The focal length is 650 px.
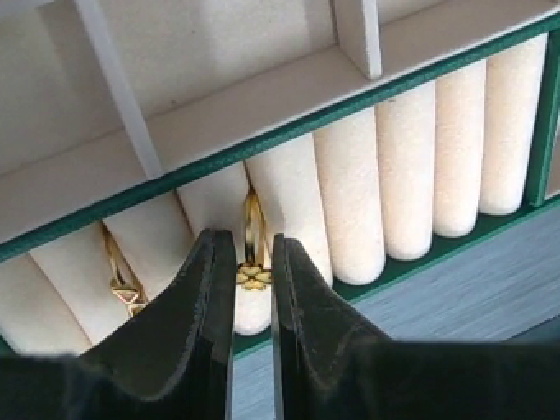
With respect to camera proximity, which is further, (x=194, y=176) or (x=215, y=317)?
(x=194, y=176)

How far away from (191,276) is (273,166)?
38 millimetres

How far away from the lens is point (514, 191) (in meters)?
0.182

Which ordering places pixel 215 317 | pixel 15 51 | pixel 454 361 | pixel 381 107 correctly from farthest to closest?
1. pixel 381 107
2. pixel 15 51
3. pixel 215 317
4. pixel 454 361

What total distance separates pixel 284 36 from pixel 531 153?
8.2cm

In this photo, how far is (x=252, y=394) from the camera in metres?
0.233

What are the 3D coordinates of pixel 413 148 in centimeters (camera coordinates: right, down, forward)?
(3.2, -1.5, 15.5)

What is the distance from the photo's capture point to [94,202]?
0.125 meters

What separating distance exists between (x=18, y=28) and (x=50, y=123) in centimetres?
2.1

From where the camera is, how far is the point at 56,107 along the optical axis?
0.128 m

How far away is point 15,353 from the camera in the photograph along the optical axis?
0.144 meters

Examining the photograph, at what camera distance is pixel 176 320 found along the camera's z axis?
9.2 cm

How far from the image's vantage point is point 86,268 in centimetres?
13.7

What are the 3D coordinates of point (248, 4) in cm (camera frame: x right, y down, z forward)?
(-0.6, -4.2, 12.9)

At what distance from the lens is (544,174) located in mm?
181

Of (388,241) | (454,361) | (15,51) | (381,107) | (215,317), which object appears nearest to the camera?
(454,361)

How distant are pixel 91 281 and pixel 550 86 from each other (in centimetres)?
12.0

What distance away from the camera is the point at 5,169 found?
0.430ft

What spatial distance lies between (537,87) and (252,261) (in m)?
0.083

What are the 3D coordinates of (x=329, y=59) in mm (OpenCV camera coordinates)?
(11, -33, 139)

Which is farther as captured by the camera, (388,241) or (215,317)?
(388,241)

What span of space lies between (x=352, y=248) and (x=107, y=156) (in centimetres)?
7.0
